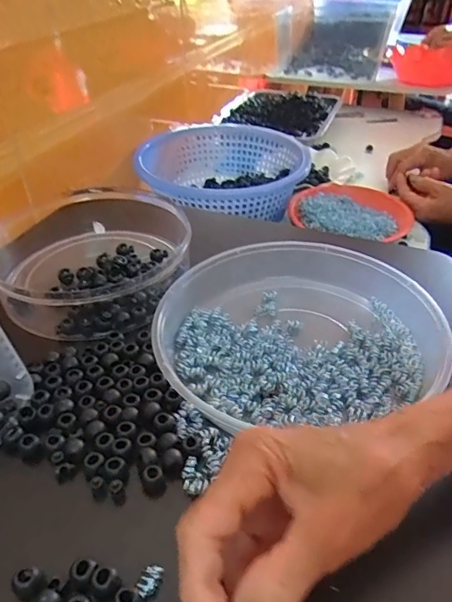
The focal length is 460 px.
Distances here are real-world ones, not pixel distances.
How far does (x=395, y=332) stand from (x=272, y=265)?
138mm

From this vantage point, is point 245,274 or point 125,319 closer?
point 125,319

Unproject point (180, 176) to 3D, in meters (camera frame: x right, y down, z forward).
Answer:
(-0.086, -0.238, 0.883)

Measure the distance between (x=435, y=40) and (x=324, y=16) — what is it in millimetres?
425

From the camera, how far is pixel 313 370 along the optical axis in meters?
0.374

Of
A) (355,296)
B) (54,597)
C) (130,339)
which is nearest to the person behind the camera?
(54,597)

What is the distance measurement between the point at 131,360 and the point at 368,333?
8.10 inches

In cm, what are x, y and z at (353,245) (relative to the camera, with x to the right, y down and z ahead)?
(15.1, -6.5, 54.6)

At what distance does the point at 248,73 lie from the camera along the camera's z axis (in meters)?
1.439

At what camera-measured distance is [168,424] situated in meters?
0.334

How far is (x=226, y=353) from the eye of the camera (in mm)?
393

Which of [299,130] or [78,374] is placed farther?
[299,130]

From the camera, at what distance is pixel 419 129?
1.230 meters

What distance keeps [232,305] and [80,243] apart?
198 millimetres

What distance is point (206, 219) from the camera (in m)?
0.585

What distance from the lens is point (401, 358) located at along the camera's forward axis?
1.248 ft

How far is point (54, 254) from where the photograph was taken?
518 mm

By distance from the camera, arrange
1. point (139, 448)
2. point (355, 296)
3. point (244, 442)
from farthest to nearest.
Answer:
point (355, 296), point (139, 448), point (244, 442)

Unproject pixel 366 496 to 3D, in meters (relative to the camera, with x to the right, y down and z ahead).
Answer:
(0.059, 0.083, 0.196)

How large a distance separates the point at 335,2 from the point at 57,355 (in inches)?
67.78

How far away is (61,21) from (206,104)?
733mm

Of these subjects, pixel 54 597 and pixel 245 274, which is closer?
pixel 54 597

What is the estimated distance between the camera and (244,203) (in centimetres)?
67.6
